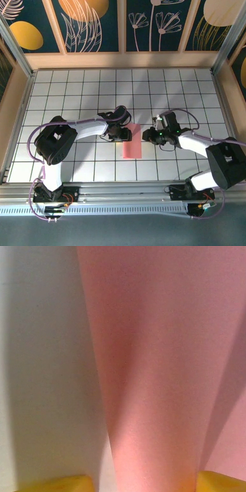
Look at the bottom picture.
By my estimate, the soft hump seen at <157, 396> is 8.5cm from the camera.
Lining my fingers up with the soft hump seen at <157, 396> takes a sideways move of 0.5cm to the right.
From the hand camera's perspective, the soft hump seen at <157, 396> is offset from the gripper centerline by 3.3cm up.
